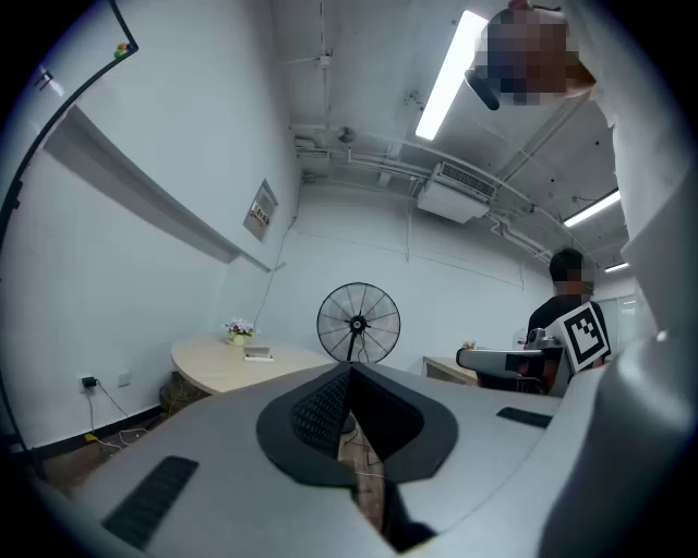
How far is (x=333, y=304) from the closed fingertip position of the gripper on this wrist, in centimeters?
143.2

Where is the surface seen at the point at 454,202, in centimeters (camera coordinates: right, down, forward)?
(147.5, -110.5, 197.9)

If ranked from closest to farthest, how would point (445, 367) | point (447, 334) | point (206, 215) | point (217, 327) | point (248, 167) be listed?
point (206, 215) → point (248, 167) → point (217, 327) → point (445, 367) → point (447, 334)

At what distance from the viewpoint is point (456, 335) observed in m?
2.163

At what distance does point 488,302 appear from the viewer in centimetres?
231.0

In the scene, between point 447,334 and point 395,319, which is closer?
point 395,319

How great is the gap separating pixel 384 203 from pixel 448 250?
1.296 m

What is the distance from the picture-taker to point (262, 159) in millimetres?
1255

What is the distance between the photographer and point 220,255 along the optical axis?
125.7 cm

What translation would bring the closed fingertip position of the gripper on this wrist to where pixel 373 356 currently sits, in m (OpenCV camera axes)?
(0.218, 0.690, 1.382)

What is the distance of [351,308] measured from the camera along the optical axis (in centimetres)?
153.5

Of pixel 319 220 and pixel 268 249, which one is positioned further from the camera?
pixel 319 220

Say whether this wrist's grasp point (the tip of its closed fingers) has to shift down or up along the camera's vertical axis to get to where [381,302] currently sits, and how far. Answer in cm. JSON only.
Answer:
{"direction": "down", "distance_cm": 16.4}

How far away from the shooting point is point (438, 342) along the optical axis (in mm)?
2124

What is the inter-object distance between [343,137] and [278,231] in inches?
53.39

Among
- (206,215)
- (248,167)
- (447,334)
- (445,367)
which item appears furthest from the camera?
(447,334)

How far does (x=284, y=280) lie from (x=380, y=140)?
223.5 cm

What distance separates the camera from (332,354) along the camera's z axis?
4.766 feet

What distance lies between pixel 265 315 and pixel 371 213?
2.134 m

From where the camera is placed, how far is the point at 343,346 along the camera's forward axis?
4.902ft

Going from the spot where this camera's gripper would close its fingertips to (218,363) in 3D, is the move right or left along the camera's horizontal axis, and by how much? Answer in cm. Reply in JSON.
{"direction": "left", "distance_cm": 60.5}

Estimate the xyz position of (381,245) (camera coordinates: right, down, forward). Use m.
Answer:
(0.454, -0.500, 2.348)

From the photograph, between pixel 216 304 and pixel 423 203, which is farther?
pixel 423 203

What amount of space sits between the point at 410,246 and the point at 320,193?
165.2cm

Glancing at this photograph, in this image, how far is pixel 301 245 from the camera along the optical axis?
2.250m

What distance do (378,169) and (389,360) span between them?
8.671 feet

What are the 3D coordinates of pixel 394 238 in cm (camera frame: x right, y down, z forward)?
(66.5, -63.1, 238.9)
